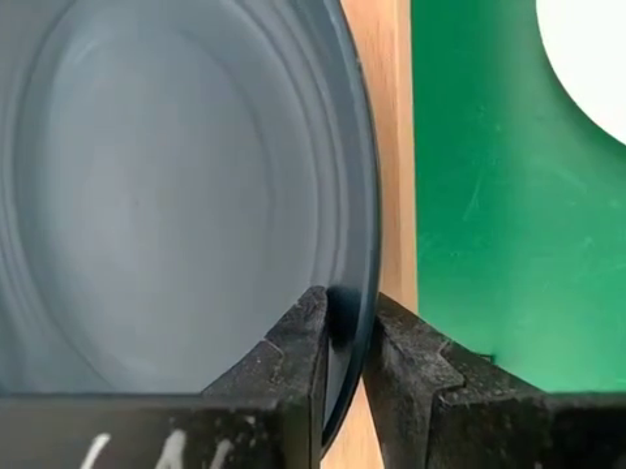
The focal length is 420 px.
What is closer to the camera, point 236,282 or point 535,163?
point 236,282

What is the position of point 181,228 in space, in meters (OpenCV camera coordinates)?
(-0.044, -0.002, 0.142)

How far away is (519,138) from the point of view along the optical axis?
224 mm

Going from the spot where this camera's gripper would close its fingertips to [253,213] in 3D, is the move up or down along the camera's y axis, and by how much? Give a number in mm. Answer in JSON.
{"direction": "up", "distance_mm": 27}

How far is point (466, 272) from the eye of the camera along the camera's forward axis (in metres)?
0.244

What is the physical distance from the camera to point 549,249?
221 mm

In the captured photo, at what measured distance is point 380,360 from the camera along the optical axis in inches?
3.33

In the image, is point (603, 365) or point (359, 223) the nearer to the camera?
point (359, 223)

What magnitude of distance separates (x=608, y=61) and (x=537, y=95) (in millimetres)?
32

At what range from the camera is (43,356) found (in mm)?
168

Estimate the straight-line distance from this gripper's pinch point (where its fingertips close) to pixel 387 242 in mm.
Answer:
21

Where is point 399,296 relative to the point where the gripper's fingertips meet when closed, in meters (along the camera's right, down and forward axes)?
(0.014, -0.004, 0.002)

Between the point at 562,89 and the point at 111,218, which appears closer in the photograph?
the point at 111,218

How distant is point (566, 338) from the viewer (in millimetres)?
220

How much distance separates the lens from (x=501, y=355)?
0.238 metres

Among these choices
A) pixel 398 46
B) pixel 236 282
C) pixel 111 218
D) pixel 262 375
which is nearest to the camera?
pixel 262 375

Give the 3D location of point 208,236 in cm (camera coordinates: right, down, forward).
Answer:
(-3.4, 0.1, 13.8)

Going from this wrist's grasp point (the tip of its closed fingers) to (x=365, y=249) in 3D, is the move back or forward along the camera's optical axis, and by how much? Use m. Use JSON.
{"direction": "back", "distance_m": 0.021}

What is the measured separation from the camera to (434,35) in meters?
0.241

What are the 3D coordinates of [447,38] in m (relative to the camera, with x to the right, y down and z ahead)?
(0.076, -0.110, 0.238)

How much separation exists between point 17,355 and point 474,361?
18.1 cm

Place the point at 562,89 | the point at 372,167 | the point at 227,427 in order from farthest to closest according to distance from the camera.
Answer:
the point at 562,89, the point at 372,167, the point at 227,427

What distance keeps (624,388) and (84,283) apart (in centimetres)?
25.5

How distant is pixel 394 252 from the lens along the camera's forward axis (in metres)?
0.111

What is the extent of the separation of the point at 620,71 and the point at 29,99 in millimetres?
254

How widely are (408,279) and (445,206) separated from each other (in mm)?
148

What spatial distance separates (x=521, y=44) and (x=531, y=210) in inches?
3.38
